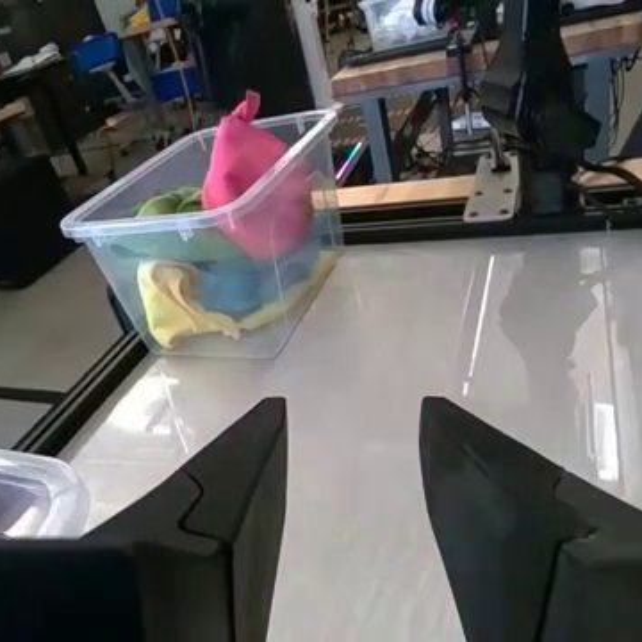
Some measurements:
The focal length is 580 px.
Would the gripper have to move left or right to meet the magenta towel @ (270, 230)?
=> Left
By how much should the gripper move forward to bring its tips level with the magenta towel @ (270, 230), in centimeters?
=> About 38.9 cm
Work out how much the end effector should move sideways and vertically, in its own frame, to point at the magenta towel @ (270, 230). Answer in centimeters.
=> Left 4.3 cm, then down 3.6 cm
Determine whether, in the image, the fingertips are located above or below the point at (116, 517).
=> Above
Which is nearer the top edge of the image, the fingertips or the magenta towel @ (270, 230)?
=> The magenta towel @ (270, 230)
